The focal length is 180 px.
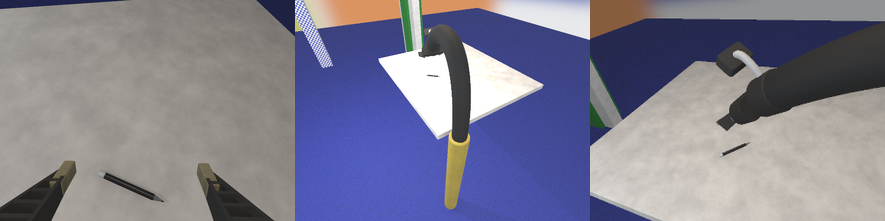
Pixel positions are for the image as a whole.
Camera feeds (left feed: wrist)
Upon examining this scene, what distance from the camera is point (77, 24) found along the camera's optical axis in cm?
40.2

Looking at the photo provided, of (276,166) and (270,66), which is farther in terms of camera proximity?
(270,66)

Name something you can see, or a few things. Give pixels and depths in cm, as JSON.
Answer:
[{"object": "pen", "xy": [128, 186], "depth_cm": 24.3}]

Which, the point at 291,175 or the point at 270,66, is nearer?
the point at 291,175

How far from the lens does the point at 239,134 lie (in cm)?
31.7

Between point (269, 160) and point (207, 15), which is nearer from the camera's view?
point (269, 160)

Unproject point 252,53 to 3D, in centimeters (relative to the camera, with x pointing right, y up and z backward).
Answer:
(25.0, 13.7, -43.5)

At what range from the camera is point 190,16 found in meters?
0.479

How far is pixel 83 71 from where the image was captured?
0.340 meters

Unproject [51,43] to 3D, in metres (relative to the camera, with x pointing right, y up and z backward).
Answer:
(-0.192, 0.135, -0.364)

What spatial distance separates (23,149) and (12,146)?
0.052 ft

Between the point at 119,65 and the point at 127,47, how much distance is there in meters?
0.055

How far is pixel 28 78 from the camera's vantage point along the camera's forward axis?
316mm

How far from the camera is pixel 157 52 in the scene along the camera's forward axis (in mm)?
392

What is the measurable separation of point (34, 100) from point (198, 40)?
368 mm

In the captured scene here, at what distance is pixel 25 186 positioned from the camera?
23.4 cm

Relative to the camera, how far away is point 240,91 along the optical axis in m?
0.369

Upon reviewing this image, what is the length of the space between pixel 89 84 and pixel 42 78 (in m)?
0.081
